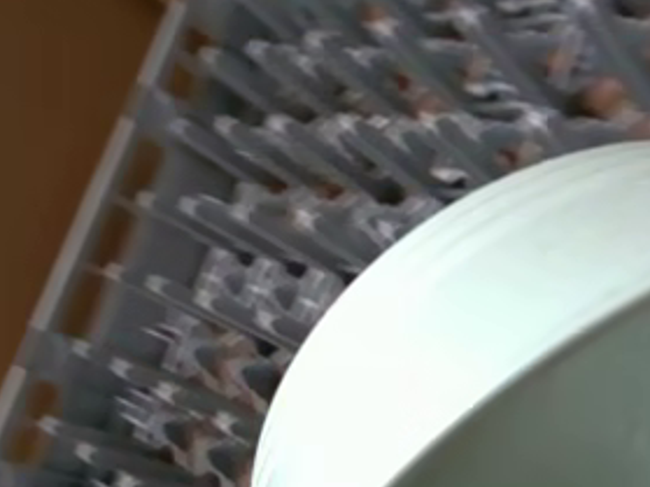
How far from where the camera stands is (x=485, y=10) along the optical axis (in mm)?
436

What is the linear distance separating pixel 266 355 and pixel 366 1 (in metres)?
0.228

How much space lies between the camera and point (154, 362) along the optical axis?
1.665 feet

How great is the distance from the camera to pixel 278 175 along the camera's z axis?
1.634 feet

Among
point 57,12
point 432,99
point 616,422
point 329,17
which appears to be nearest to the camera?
point 616,422

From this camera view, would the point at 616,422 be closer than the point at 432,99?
Yes

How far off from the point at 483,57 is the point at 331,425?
37.0cm

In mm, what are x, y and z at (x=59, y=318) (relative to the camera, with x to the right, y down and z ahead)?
(-181, 51, 499)

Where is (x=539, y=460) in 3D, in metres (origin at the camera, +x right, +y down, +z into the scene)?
(0.039, 0.040, 0.140)

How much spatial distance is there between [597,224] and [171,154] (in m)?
0.466

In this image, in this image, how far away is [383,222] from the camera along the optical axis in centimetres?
42.2

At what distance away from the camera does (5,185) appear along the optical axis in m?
0.620

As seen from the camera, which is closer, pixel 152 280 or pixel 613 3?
pixel 613 3

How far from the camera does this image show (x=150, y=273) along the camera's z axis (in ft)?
1.700

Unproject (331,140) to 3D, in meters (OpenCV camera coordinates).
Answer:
(0.003, -0.060, 0.460)

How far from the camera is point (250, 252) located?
1.634 feet

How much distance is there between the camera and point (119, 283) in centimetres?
51.3

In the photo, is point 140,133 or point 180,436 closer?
point 180,436

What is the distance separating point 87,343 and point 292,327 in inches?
6.22

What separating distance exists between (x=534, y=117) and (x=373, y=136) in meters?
0.080

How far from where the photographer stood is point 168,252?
0.523m

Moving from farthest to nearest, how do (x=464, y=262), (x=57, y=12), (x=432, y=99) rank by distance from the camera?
(x=57, y=12), (x=432, y=99), (x=464, y=262)

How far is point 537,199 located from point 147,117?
18.16 inches
